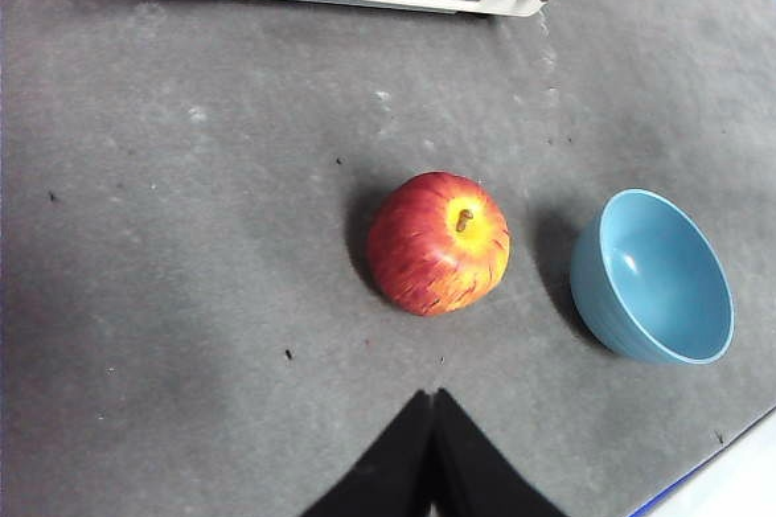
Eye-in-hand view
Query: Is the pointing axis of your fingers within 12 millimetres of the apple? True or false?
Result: False
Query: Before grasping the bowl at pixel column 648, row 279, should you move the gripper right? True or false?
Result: True
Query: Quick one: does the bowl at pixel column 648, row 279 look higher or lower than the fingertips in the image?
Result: Higher
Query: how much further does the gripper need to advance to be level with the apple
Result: ~176 millimetres
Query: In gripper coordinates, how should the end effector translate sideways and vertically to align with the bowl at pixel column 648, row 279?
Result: 161 millimetres right / 101 millimetres down
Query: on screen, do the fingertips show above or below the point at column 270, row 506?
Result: Above
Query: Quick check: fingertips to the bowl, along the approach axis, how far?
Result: ~316 millimetres
